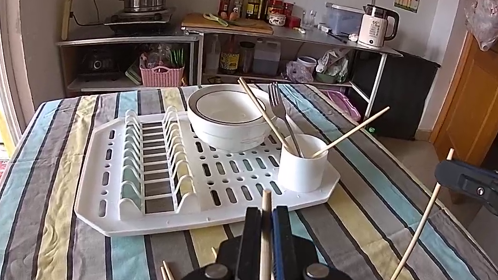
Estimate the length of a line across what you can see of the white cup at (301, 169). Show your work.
Physical size ≈ 8.9 cm
Edge pixels: (298, 192), (307, 135)
Size in the image = √((307 - 298)² + (192 - 135)²) = 58 px
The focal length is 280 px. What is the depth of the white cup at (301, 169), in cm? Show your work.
Depth = focal length × physical size / size in the image = 280 × 8.9 / 58 = 43.0 cm
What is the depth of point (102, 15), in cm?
142.0
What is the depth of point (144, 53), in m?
1.288
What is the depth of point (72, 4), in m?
1.093
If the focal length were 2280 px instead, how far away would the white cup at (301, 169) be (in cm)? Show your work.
Depth = focal length × physical size / size in the image = 2280 × 8.9 / 58 = 349.9 cm
